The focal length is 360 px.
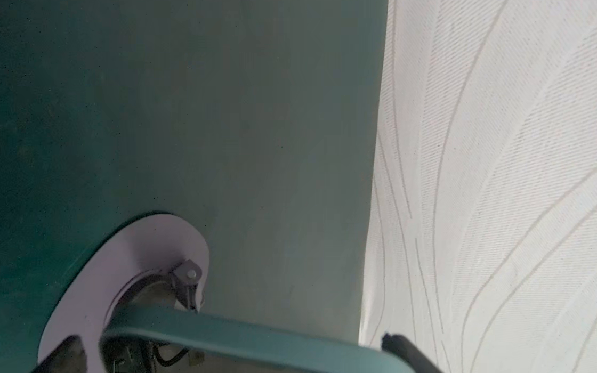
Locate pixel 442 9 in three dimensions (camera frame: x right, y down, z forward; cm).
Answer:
(10.6, -12.7, 28.8)

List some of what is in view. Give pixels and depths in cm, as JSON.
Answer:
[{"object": "pale-blue-edged black phone", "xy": [258, 338], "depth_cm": 7.3}, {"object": "lilac disc-based stand", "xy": [137, 257], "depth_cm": 14.6}]

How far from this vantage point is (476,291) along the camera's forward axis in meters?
0.45

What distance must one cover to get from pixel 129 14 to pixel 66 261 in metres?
0.09

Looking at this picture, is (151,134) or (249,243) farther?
(249,243)

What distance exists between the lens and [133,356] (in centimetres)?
7.7

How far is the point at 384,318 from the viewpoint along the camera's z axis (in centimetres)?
61.0

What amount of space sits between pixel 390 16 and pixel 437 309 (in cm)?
35.8

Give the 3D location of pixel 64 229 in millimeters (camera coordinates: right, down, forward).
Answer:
(-82, 14, 114)

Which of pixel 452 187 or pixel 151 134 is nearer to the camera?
pixel 151 134

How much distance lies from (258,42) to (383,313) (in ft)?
1.68

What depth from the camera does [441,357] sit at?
0.57 meters

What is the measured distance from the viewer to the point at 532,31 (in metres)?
0.27

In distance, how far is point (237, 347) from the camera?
0.07 meters

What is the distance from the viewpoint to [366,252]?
505 mm

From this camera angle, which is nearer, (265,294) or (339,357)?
(339,357)

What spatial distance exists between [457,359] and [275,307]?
14.10 inches

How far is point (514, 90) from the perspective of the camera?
0.975 ft
